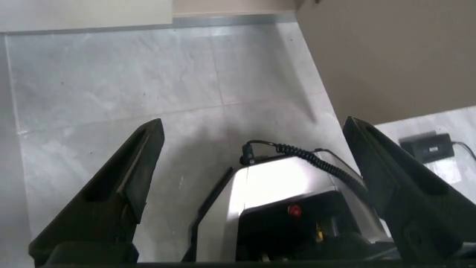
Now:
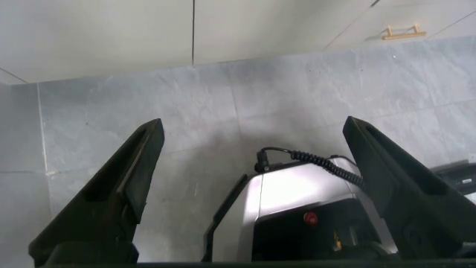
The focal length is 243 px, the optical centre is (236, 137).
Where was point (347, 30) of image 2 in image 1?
out of view
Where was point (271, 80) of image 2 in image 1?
[252, 48]
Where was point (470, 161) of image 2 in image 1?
[437, 133]
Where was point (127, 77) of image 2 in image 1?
[105, 37]
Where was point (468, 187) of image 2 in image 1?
[435, 155]
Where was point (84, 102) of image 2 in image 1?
[59, 60]
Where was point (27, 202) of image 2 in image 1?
out of view
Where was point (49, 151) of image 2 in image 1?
[21, 109]
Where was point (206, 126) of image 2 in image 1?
[187, 90]
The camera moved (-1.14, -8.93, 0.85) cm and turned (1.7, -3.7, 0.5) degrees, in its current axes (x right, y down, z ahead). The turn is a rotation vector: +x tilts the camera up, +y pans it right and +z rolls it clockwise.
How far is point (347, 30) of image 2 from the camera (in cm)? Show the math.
Match in image 1: out of view, so can't triangulate
Depth by eye ≈ 58.9 cm
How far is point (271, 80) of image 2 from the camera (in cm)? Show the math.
Match in image 1: (252, 48)
Lens distortion: small
With the camera's turn undone = (252, 48) rotated by (-1.7, 3.7, -0.5) degrees = (267, 55)
Parallax in y = 55 − 80 = -25 px
Pixels from centre = 55 − 137 = -82 px
Depth = (focal length × move down − pixels from centre × move ahead) / parallax = (243 × (-8.93) − (-82) × 0.85) / (-25) = (-2169.99 − (-69.7)) / (-25) = -2100.29 / (-25) = 84.0 cm
